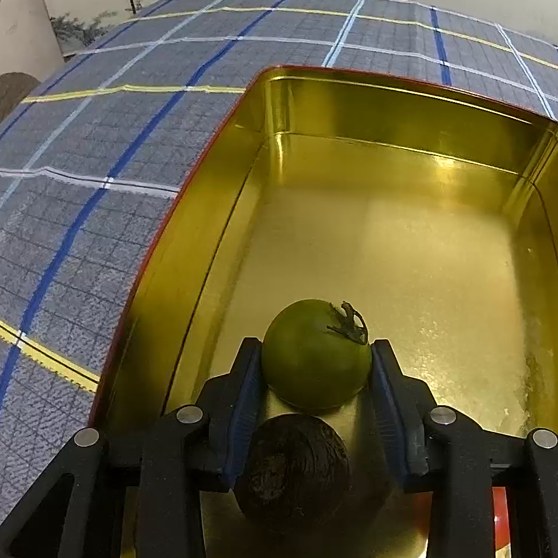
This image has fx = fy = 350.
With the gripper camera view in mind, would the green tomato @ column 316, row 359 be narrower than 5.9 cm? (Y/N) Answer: Y
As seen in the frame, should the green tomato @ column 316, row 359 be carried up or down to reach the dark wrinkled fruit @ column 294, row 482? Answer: Down
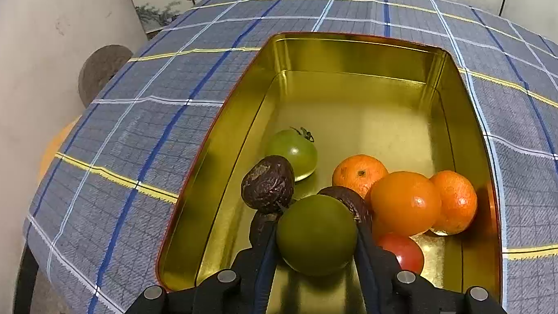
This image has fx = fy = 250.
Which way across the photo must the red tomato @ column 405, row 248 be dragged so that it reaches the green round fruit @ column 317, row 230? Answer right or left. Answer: Left
